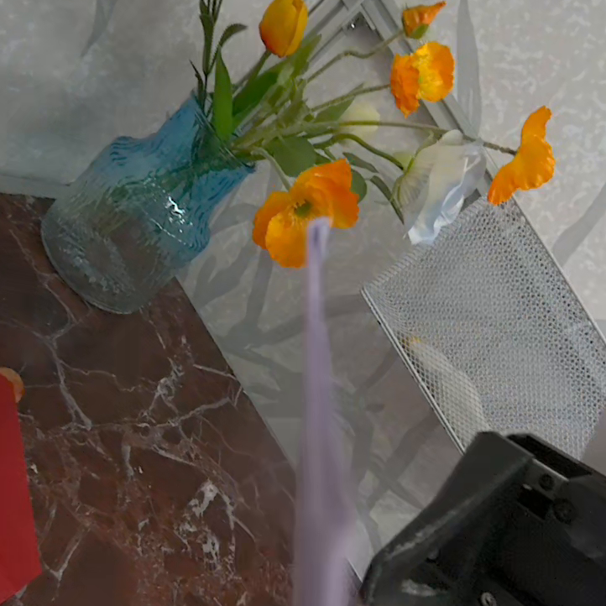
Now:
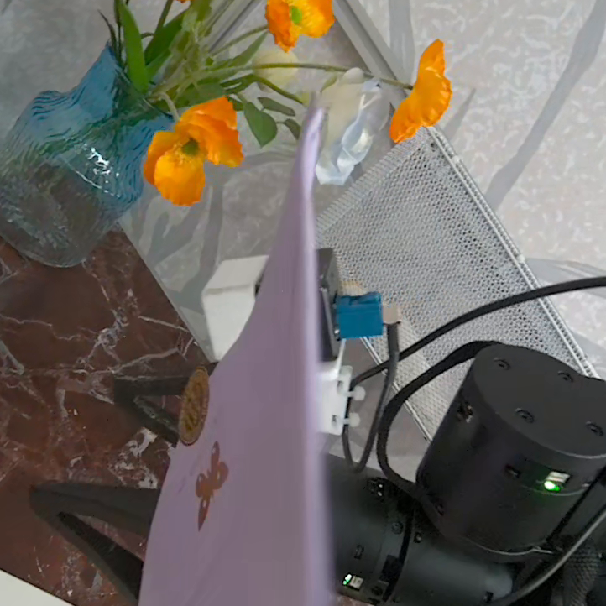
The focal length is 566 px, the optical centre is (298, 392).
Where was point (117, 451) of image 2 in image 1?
[181, 511]
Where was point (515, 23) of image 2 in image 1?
[587, 87]
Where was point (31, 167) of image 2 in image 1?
[102, 212]
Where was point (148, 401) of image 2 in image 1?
moved
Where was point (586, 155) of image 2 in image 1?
out of view
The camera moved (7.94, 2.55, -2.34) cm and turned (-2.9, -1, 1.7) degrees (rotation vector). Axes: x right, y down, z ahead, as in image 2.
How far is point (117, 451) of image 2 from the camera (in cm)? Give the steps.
Same point in image 1: (181, 511)
Lens distortion: small, but non-square pixels can throw off triangulation
Depth ≈ 54.6 cm
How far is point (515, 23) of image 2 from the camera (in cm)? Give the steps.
Same point in image 1: (587, 87)
Lens distortion: small, but non-square pixels can throw off triangulation
Depth ≈ 62.2 cm
